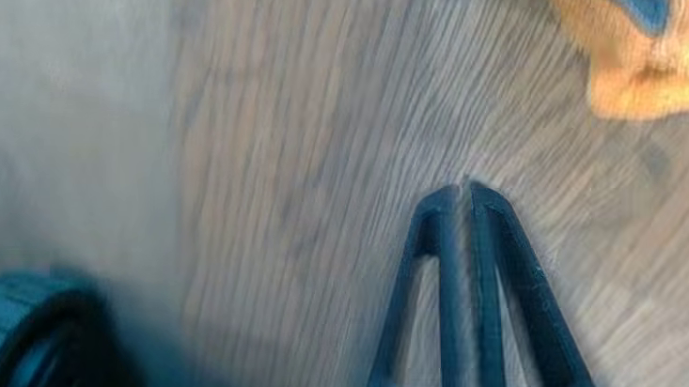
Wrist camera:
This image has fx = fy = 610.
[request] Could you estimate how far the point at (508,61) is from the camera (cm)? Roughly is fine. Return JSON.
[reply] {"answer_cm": 27}
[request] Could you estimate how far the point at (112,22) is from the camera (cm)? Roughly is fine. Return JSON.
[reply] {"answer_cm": 33}
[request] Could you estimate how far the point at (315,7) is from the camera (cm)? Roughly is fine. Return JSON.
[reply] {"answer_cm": 29}
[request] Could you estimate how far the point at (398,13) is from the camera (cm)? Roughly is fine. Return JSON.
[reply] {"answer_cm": 27}
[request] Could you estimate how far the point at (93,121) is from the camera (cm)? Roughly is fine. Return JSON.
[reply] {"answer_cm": 38}
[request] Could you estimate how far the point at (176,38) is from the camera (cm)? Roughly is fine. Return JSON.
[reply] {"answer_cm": 33}
